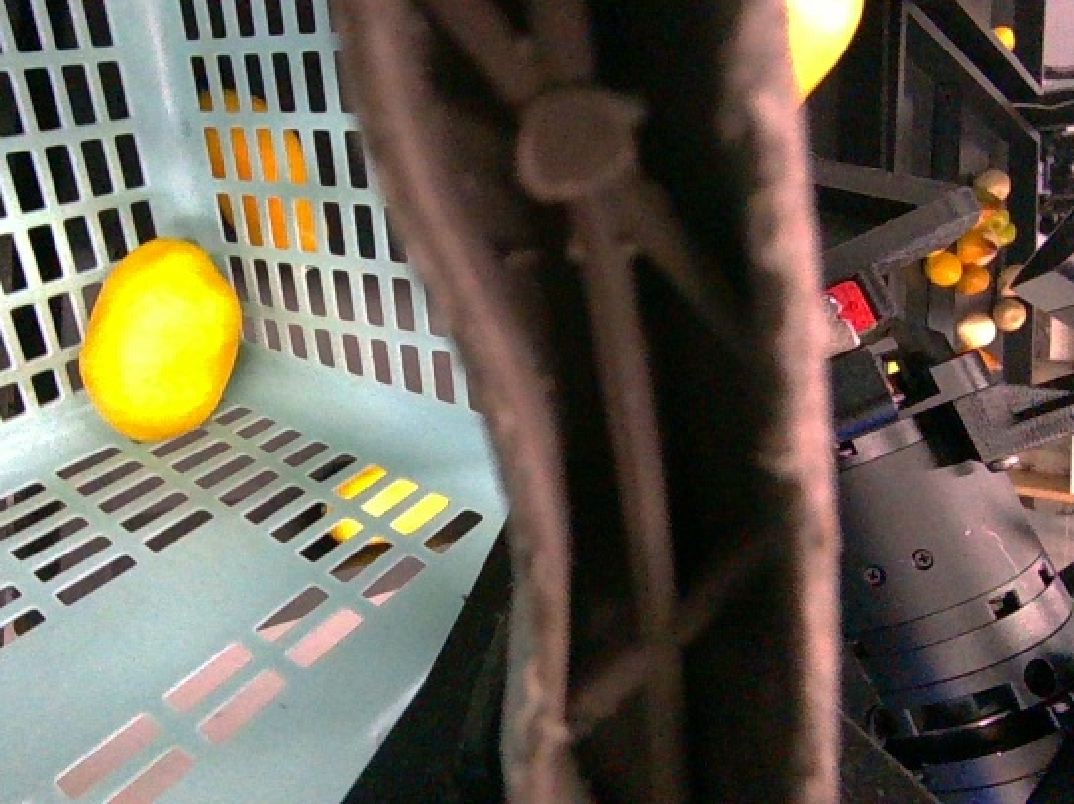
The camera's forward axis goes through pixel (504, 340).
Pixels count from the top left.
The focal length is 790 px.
Locate the lemon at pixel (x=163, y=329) in 3D relative to the camera. Output x, y, z in centimetres, where the axes are x right, y up, z forward. -> [-12.8, 0.4, 29.5]
